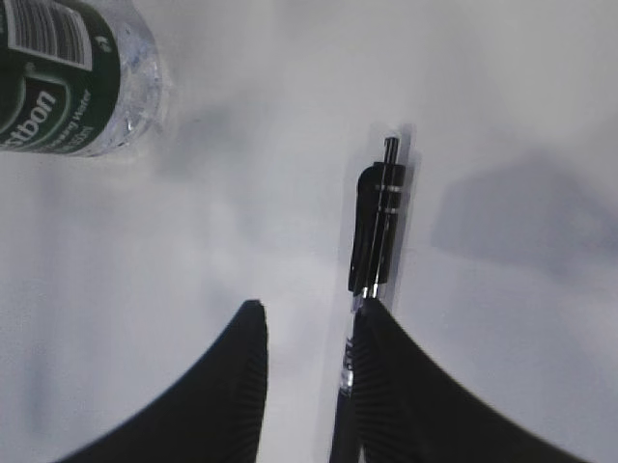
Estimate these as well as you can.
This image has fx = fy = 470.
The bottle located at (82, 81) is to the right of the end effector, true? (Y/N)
N.
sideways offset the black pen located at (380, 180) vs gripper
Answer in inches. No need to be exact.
Probably 1 in right.
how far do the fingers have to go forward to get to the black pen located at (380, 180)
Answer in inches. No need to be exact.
2 in.
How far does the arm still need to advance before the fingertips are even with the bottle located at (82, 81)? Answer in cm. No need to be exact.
7 cm.
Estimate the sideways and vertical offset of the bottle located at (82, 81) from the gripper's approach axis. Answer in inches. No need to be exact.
Move the gripper 3 in left and 2 in up.
